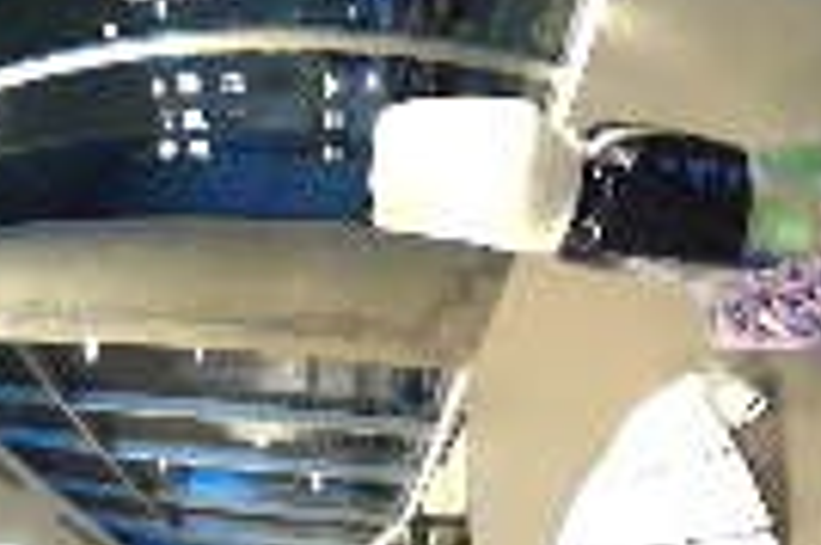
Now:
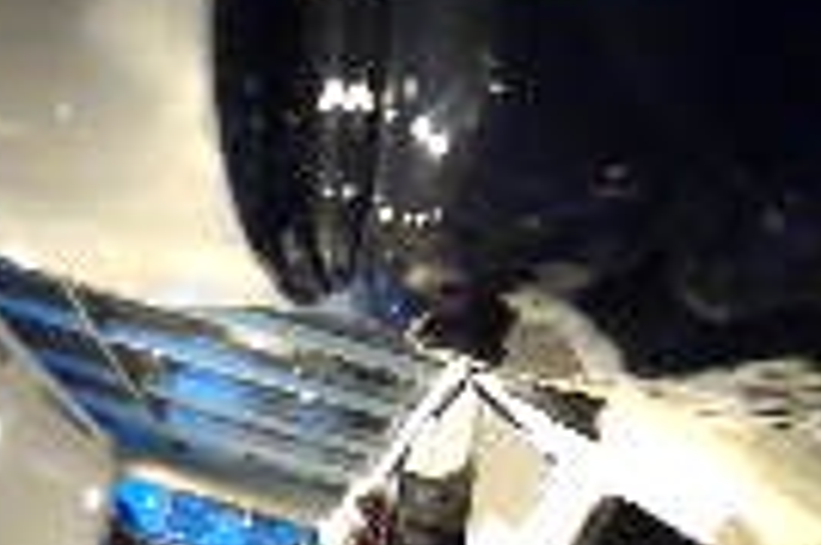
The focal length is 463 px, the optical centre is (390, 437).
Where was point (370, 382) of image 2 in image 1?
[374, 451]
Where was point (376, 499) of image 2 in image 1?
out of view
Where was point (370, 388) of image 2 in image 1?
[375, 457]
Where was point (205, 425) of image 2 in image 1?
[221, 525]
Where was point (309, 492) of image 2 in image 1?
out of view
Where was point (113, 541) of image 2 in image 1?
out of view
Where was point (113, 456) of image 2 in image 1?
out of view
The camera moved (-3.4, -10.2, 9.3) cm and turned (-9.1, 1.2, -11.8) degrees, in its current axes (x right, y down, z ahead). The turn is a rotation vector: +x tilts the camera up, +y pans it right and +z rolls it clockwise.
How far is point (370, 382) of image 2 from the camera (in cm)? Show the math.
In image 1: (374, 451)
Lens distortion: small
Corrected for the turn = (374, 451) rotated by (9.1, -1.2, 11.8) degrees = (369, 373)
Shift in y = 373 - 382 = -9 px, too small to triangulate
Estimated depth ≈ 418.8 cm
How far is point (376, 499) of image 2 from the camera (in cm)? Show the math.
In image 1: out of view, so can't triangulate
Estimated depth ≈ 212.9 cm
